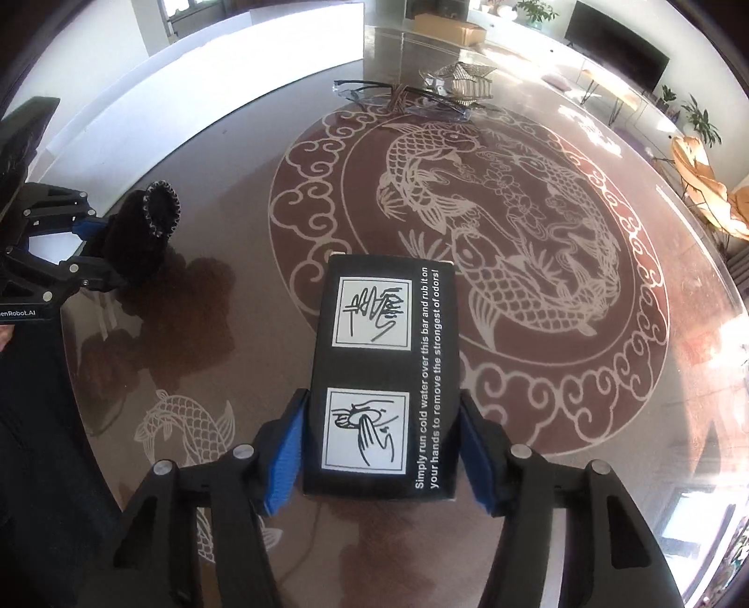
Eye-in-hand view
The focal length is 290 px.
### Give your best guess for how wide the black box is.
2.3 inches

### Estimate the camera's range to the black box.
4.4 inches

